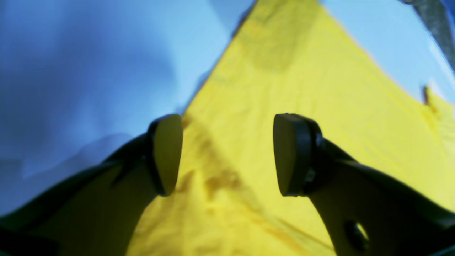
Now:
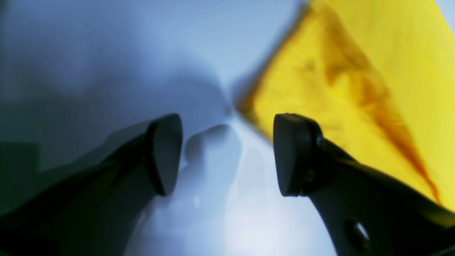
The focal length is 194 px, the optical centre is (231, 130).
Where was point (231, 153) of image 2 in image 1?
out of view
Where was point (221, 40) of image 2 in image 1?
hidden
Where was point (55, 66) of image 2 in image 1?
out of view
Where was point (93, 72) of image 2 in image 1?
out of view
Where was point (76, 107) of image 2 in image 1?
out of view
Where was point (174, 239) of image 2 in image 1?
out of view
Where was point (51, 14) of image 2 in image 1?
out of view
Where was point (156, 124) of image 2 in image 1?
on the gripper
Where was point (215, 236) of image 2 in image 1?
out of view
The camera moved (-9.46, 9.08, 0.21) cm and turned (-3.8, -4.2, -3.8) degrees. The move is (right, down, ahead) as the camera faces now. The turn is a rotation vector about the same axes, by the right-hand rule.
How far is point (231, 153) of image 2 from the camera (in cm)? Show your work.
Match in image 1: out of view, so can't triangulate
Depth: about 13.5 cm
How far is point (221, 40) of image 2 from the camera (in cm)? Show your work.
Match in image 1: hidden, so can't triangulate
Depth: about 15.0 cm
